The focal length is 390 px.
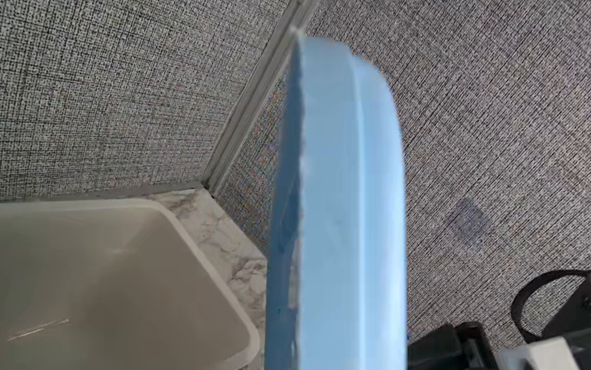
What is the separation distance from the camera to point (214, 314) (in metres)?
0.455

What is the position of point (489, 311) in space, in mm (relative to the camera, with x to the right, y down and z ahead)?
(376, 227, 678)

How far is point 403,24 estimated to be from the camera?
0.735 m

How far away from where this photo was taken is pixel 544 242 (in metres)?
0.625

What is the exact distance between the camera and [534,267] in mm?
635

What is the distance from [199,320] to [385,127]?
44.5 centimetres

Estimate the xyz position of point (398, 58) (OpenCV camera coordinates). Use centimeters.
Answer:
(19.6, -21.4, 74.5)

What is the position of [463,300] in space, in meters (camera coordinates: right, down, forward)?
(0.333, 0.213, 0.703)

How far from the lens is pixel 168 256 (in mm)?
500

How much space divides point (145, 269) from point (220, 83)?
43.1cm

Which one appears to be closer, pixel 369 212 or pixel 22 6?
pixel 369 212

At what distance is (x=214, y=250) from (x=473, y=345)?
602 mm

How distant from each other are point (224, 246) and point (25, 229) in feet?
1.365

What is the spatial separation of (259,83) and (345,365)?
86.4 centimetres

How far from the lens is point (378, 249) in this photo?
68mm

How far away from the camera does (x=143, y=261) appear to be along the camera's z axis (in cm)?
52.2

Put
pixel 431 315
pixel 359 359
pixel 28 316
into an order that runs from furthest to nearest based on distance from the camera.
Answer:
pixel 431 315 → pixel 28 316 → pixel 359 359

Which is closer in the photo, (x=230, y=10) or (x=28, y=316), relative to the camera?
(x=28, y=316)

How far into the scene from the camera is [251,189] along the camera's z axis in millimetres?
947

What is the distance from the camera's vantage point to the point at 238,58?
0.829 m

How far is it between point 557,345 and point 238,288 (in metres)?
0.612

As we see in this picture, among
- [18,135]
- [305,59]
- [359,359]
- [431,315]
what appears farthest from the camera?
[431,315]

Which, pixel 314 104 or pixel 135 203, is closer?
pixel 314 104
